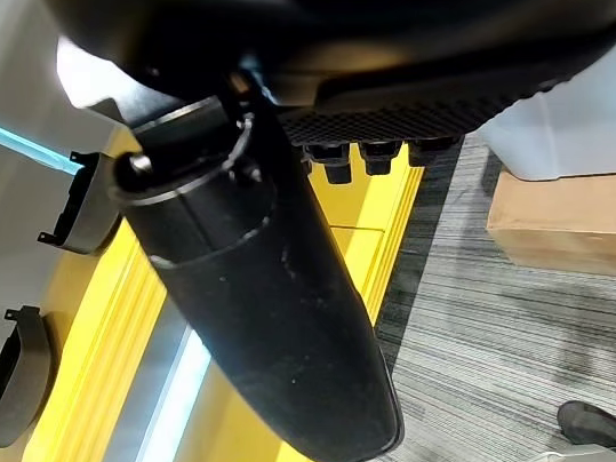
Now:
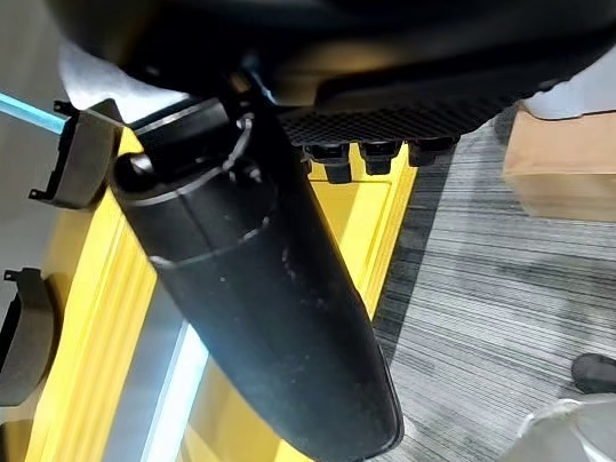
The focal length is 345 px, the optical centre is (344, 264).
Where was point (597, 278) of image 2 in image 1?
[580, 327]
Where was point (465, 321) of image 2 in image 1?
[455, 365]
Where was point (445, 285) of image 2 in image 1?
[435, 328]
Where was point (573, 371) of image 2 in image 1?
[559, 418]
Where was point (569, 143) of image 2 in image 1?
[548, 202]
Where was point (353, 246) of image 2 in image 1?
hidden
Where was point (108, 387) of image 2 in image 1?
[100, 430]
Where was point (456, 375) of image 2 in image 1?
[446, 420]
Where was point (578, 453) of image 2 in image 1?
out of view
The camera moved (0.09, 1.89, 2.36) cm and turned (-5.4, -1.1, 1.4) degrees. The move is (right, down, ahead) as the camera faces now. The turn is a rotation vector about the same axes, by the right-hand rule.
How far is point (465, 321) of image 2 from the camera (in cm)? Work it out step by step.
Same point in image 1: (455, 365)
Lens distortion: small
Without the rotation = (455, 365) rotated by (5.4, 1.1, -1.4) degrees = (462, 328)
Shift in y = 328 - 321 = 7 px, too small to triangulate
Depth by eye ≈ 70.9 cm
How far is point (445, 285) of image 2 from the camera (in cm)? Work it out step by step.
Same point in image 1: (435, 328)
Lens distortion: small
Without the rotation = (435, 328) rotated by (5.4, 1.1, -1.4) degrees = (442, 293)
Shift in y = 293 - 285 = 8 px, too small to triangulate
Depth by eye ≈ 75.9 cm
